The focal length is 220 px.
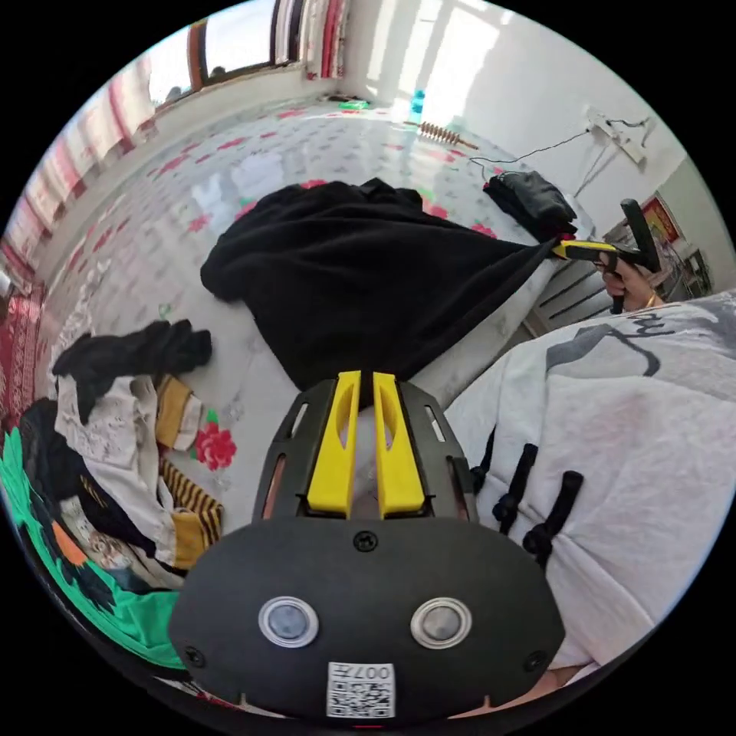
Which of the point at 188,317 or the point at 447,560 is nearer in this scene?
the point at 447,560

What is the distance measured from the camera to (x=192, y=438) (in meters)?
0.269

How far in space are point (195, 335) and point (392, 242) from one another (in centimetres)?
37.5

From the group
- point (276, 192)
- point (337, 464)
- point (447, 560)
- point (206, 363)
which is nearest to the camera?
point (447, 560)

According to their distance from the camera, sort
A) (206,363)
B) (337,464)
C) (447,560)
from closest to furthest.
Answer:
(447,560)
(337,464)
(206,363)

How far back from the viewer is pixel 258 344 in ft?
1.057

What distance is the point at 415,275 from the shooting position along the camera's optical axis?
0.345 m

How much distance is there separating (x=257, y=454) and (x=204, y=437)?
102 mm

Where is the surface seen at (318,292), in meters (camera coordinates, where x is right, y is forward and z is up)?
(-0.086, 0.326, 0.133)

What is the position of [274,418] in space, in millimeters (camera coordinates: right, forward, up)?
(-147, 300, -64)

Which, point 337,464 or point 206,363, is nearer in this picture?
point 337,464

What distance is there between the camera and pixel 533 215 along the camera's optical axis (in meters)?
0.438

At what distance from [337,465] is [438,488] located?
0.118 feet

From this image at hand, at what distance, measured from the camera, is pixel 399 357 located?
0.330 metres

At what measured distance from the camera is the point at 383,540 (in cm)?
4.6

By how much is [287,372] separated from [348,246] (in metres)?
0.232

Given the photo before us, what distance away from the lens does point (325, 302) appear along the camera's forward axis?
1.074ft

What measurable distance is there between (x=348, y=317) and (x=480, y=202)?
61.6cm

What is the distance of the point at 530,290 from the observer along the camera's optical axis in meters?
0.442

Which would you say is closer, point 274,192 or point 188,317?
point 188,317

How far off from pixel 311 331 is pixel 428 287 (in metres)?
0.209

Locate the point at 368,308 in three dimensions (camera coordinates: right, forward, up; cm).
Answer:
(-0.6, 33.4, 10.6)

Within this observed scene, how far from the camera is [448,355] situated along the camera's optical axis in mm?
358
